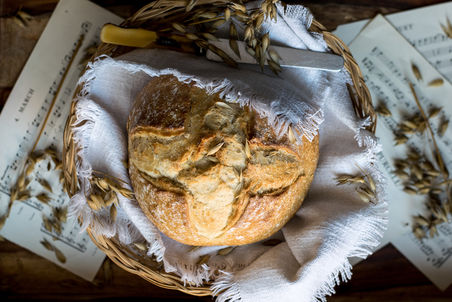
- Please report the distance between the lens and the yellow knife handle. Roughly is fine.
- Close to 34cm.
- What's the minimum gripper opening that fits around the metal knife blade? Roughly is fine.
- It's about 2cm across.
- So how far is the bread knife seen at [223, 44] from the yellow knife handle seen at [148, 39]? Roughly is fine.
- 8cm
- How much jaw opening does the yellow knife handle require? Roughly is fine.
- My estimate is 2cm.
